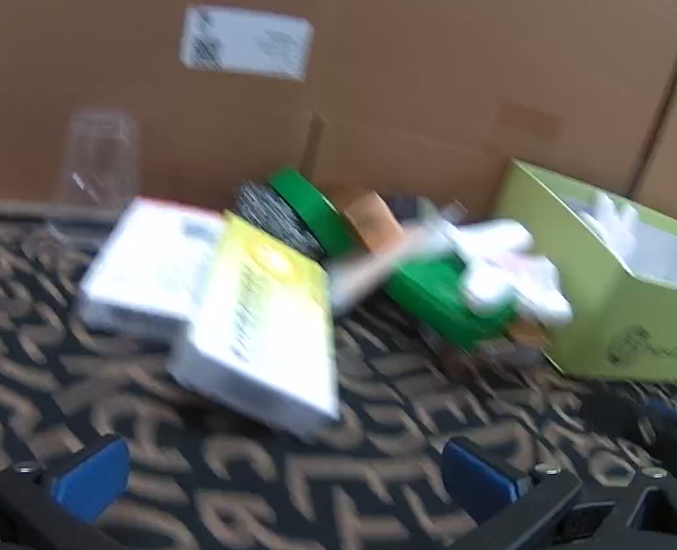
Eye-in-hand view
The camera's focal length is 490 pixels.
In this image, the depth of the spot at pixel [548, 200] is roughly 33.0 cm.
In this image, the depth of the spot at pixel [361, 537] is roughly 17.7 cm.
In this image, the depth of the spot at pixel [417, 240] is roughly 27.7 cm.
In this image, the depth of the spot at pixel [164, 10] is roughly 26.3 cm.
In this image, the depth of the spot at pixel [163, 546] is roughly 14.8 cm.
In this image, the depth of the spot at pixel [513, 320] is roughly 26.0 cm.
